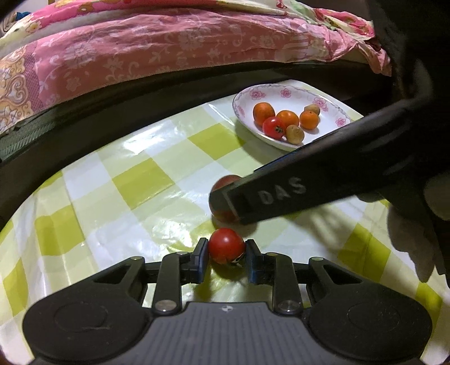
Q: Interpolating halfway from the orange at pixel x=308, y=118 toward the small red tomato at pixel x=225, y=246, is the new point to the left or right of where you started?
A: Left
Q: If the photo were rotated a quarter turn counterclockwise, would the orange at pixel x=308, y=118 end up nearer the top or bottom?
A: Top
